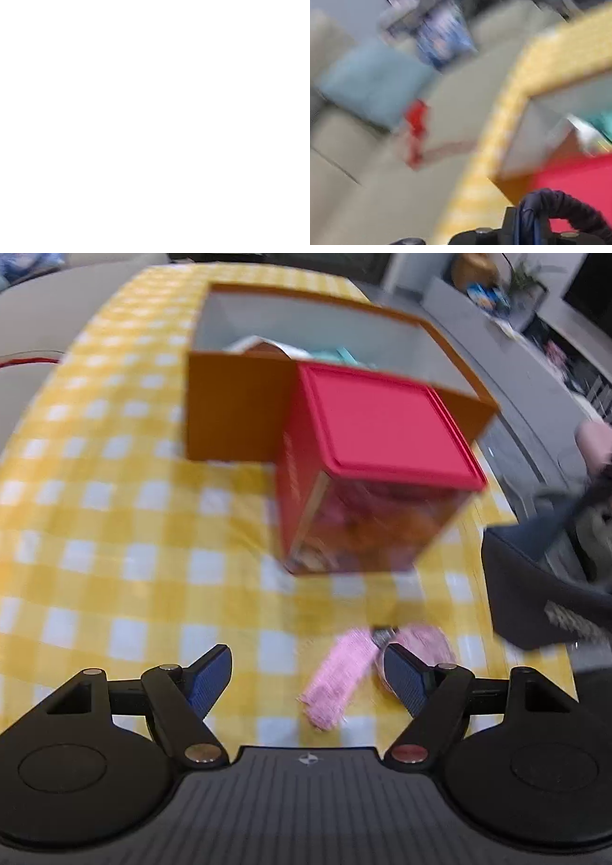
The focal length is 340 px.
Estimate the camera's range to the spot at pixel (581, 143).
(a) 48 centimeters (b) 29 centimeters
a

How far is the beige sofa at (323, 150) from me, looking through this camera?
(a) 89 centimeters (b) 61 centimeters (c) 128 centimeters (d) 186 centimeters
c

Which of the two, the spot at pixel (496, 16) or the spot at pixel (362, 181), is further from the camera?
(a) the spot at pixel (362, 181) (b) the spot at pixel (496, 16)
b

Determine the distance from the spot at pixel (496, 16) to the beige sofa at (323, 150).
(a) 101 centimeters (b) 50 centimeters
a

If I'm looking through this camera, how far away is the spot at pixel (483, 147)?
(a) 79 centimeters (b) 29 centimeters (c) 57 centimeters (d) 40 centimeters
a

The spot at pixel (581, 143) and the spot at pixel (483, 147): distance?
(a) 65 centimeters (b) 34 centimeters
b

